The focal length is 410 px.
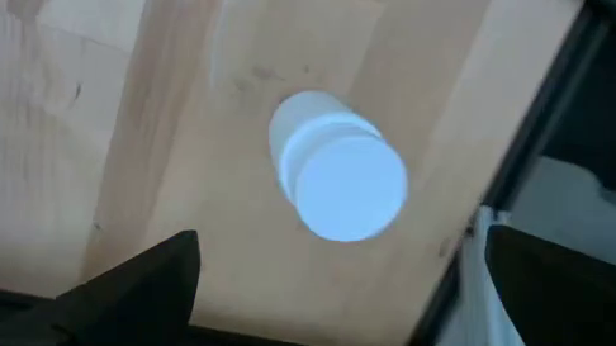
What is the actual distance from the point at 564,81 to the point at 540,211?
0.08 meters

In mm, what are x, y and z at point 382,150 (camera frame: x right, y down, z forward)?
(23, -7, 127)

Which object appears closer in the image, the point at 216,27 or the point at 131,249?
the point at 216,27

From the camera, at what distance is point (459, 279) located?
9.68 inches

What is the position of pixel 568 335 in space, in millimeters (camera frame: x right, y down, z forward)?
(50, 31, 79)

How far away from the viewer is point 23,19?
0.16 m

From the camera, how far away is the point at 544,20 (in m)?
0.21

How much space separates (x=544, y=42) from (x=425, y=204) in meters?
0.10

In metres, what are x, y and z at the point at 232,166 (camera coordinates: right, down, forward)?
(-0.037, -0.003, 0.201)

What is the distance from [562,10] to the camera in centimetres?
20.9

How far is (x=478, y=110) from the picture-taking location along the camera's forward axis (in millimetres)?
219

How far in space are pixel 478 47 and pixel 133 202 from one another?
0.615 feet

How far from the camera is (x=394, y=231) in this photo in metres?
0.23

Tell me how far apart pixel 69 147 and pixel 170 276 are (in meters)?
0.13

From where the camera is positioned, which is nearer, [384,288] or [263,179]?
[263,179]

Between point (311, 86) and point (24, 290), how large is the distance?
0.568 ft

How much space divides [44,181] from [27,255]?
40 millimetres

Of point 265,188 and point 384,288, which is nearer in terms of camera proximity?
point 265,188

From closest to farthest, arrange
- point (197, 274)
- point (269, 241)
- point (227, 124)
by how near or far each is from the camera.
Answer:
point (197, 274) → point (227, 124) → point (269, 241)

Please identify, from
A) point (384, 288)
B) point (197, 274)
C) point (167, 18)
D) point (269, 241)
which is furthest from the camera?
point (384, 288)

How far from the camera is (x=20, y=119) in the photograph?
0.569 ft

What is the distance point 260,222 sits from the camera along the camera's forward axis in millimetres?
214

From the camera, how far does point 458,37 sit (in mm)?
203
